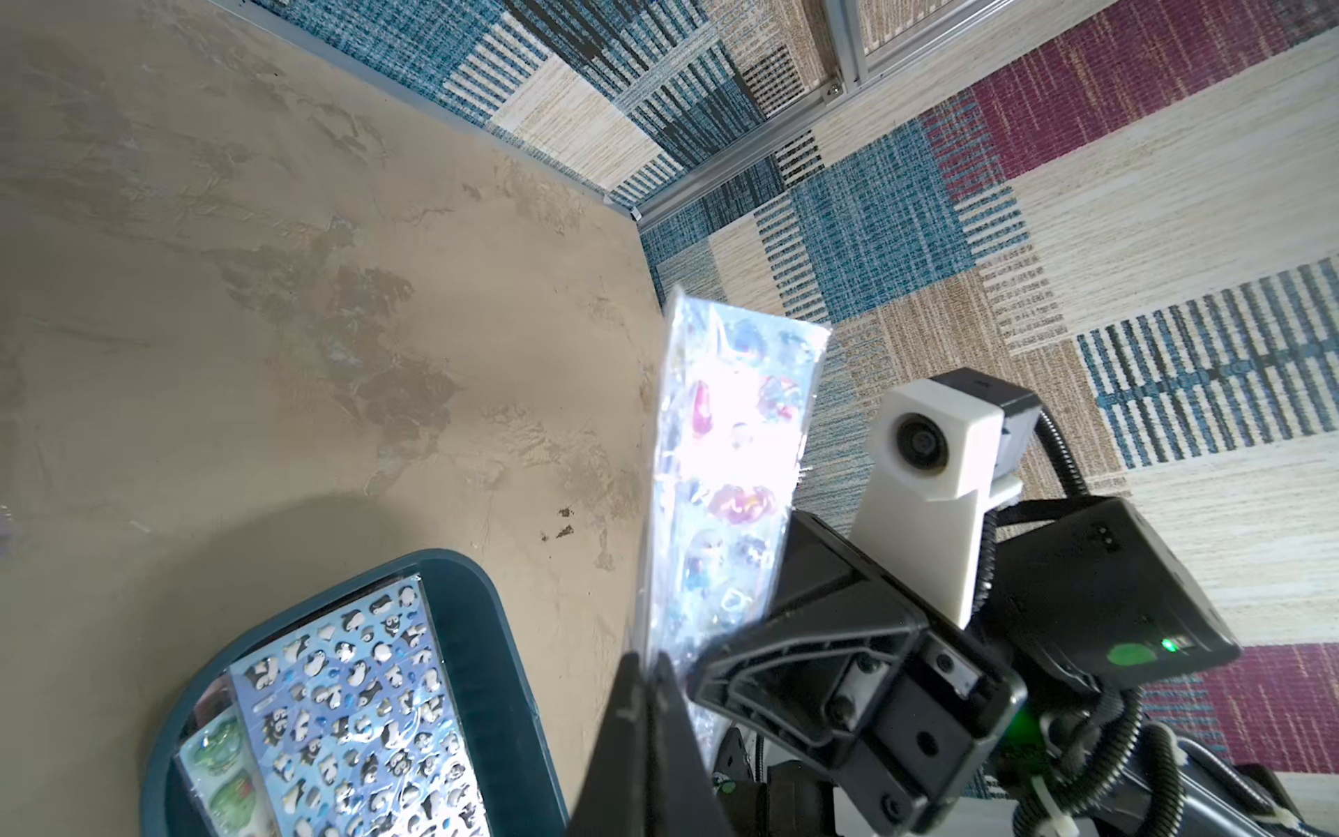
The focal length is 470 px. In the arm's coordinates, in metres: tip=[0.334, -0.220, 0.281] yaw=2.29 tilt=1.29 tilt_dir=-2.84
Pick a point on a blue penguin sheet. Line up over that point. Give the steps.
Blue penguin sheet: pixel (346, 707)
Going straight down, the gripper lands at: (230, 714)
Offset right in the image ~ 0.049 m
Offset up in the image ~ 0.004 m
Image right, in the arm's axes = (cos(yaw), sin(yaw)) = (cos(2.29), sin(2.29)) = (-0.659, 0.752)
Image up, in the arm's axes = (-sin(yaw), cos(yaw)) = (-0.752, -0.659)
Move = offset right * image right + offset up * image up = 0.049 * (-0.659, 0.752) + 0.004 * (-0.752, -0.659) = (-0.035, 0.034) m
New position = tip + move = (0.334, -0.220) + (-0.035, 0.034) = (0.299, -0.186) m
Distance to move = sqrt((-0.035)**2 + 0.034**2) = 0.049 m
Lined up before the move (within 0.02 m)? 0.049 >= 0.02, so no
